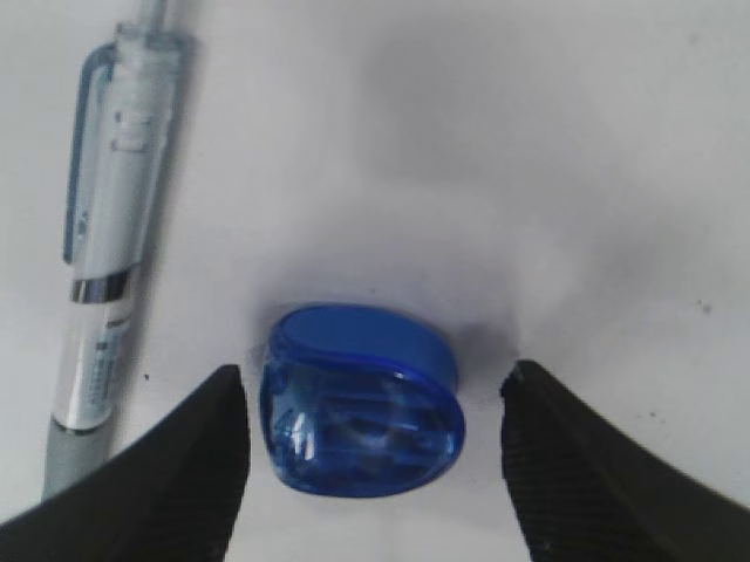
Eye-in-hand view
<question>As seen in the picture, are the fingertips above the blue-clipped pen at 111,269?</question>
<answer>No.</answer>
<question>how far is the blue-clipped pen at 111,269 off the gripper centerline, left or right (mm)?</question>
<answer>Left: 48 millimetres.</answer>
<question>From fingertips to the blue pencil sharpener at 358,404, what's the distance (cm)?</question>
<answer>1.3 centimetres.</answer>
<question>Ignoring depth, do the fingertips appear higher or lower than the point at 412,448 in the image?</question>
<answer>Higher.</answer>
